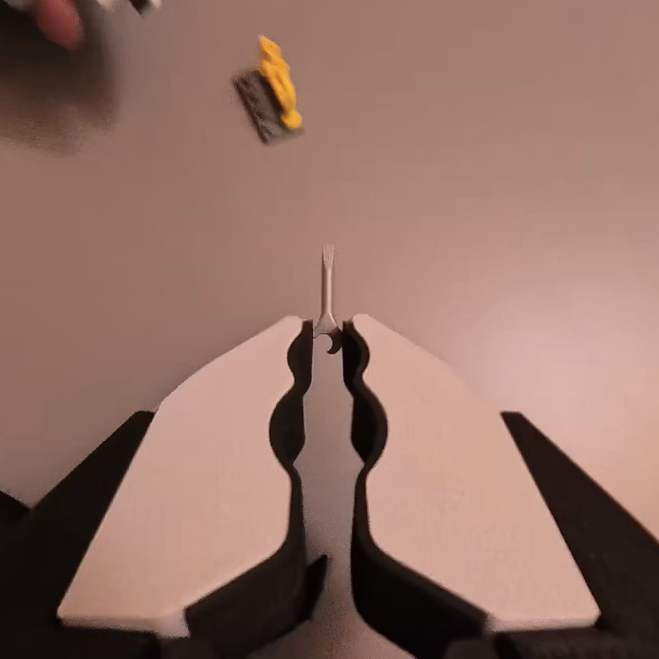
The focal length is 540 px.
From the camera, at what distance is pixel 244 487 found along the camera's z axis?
79mm

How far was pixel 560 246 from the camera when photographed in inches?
8.44

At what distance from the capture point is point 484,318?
20.5 centimetres

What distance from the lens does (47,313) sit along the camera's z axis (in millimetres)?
195

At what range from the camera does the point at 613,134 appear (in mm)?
229

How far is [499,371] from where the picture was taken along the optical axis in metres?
0.199

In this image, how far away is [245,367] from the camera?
4.22 inches

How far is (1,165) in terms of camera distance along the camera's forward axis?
0.210 metres

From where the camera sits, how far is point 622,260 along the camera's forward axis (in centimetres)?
21.4
